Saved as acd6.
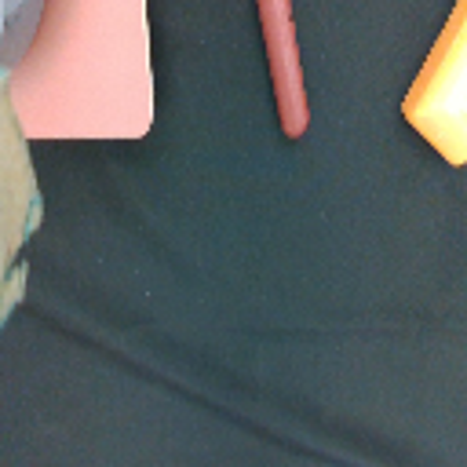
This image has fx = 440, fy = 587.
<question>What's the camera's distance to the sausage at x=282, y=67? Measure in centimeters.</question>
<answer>28 cm.</answer>
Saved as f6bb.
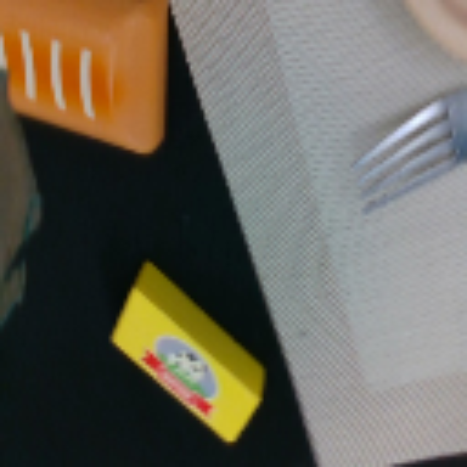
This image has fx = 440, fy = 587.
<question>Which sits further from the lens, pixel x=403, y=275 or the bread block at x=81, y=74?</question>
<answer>Pixel x=403, y=275.</answer>
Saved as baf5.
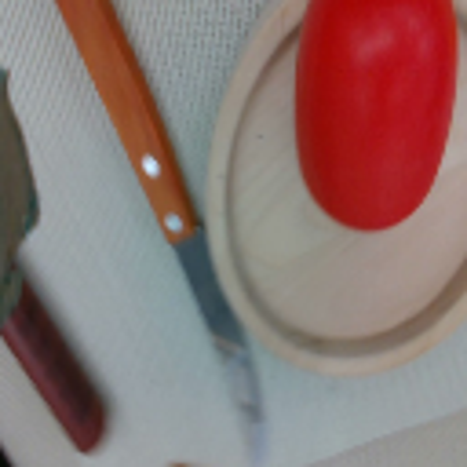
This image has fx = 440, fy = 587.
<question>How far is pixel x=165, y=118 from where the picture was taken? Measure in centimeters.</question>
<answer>18 cm.</answer>
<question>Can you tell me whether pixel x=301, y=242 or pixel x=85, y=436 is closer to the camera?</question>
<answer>Pixel x=301, y=242.</answer>
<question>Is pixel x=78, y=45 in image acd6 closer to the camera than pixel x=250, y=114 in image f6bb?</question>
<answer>No.</answer>
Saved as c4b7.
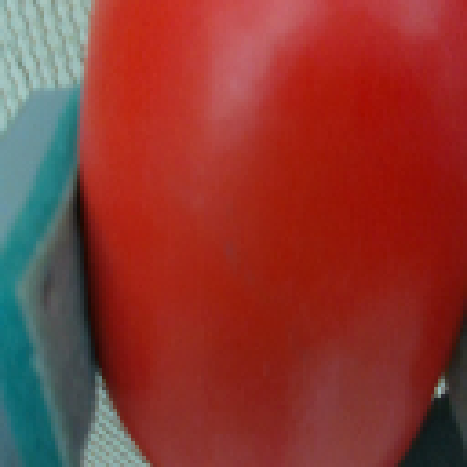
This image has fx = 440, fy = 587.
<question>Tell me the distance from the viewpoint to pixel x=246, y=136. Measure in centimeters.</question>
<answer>5 cm.</answer>
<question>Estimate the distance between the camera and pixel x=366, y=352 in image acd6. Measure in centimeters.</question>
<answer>37 cm.</answer>
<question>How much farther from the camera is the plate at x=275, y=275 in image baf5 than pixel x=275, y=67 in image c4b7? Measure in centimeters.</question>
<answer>16 cm.</answer>
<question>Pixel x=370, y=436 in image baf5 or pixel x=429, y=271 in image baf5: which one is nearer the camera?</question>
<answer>Pixel x=429, y=271 in image baf5.</answer>
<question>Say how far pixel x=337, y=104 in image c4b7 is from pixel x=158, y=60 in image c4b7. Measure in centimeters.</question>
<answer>2 cm.</answer>
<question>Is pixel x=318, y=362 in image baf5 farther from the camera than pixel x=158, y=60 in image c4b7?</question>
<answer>Yes.</answer>
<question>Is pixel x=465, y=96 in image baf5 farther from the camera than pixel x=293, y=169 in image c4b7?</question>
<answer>Yes.</answer>
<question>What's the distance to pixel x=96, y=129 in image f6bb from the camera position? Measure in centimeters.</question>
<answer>21 cm.</answer>
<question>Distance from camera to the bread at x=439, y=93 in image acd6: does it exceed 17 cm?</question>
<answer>Yes.</answer>
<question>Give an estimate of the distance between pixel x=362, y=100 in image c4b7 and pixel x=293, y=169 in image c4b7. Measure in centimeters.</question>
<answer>1 cm.</answer>
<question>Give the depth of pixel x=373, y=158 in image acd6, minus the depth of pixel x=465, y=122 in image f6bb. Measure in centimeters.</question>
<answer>11 cm.</answer>
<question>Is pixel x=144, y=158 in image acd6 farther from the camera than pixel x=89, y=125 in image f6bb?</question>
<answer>Yes.</answer>
